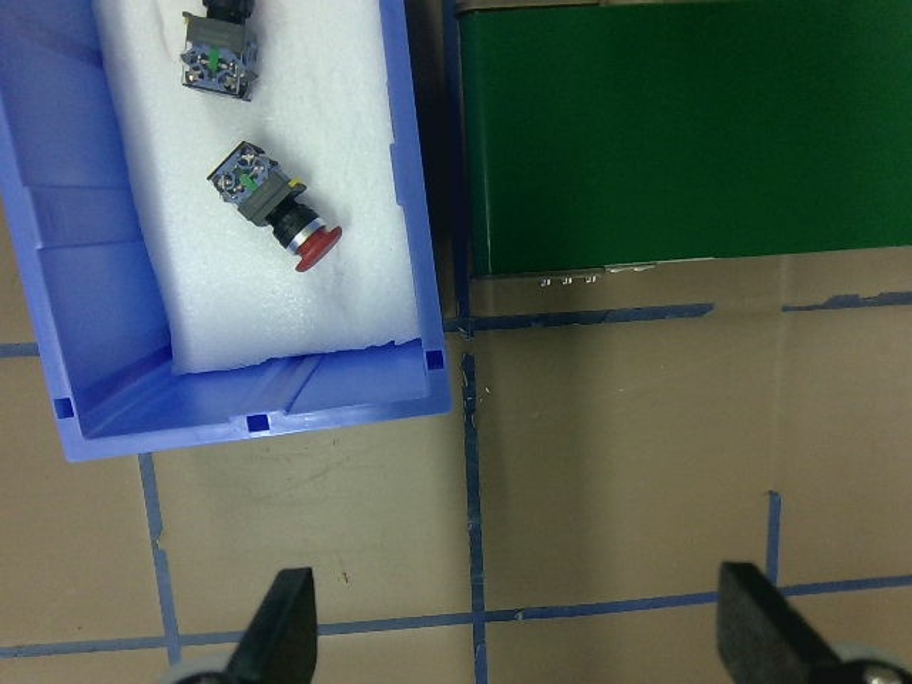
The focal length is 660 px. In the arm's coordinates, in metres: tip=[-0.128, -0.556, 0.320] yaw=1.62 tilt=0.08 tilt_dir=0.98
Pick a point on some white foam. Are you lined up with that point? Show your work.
White foam: pixel (238, 302)
Where the gripper would land: (449, 350)
Offset right in the image ≈ -0.140 m
Offset up in the image ≈ 0.043 m
Image right, in the arm's axes = (cos(yaw), sin(yaw)) = (cos(1.62), sin(1.62)) = (-0.049, 0.999)
Image up, in the arm's axes = (-sin(yaw), cos(yaw)) = (-0.999, -0.049)
Move = offset right × image right + offset up × image up = -0.140 × (-0.049, 0.999) + 0.043 × (-0.999, -0.049) = (-0.036, -0.142) m
New position = tip + move = (-0.128, -0.556) + (-0.036, -0.142) = (-0.164, -0.698) m
Distance to move = √((-0.036)² + (-0.142)²) = 0.146 m
Lined up (within 0.02 m)? 0.146 ≥ 0.02, so no
